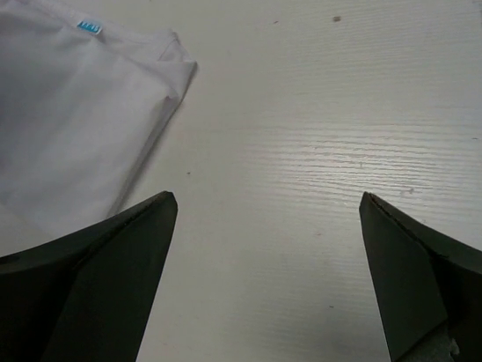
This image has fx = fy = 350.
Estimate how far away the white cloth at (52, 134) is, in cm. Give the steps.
True size ≈ 23.3 cm
Endpoints: (21, 216), (97, 18)
Size in pixels = √((97 − 21)² + (216 − 18)²) = 212 px
Distance from the camera = focal length × true size / size in pixels = 350 × 23.3 / 212 = 38.5 cm
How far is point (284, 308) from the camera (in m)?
0.260
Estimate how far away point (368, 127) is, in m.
0.267
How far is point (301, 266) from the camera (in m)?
0.263
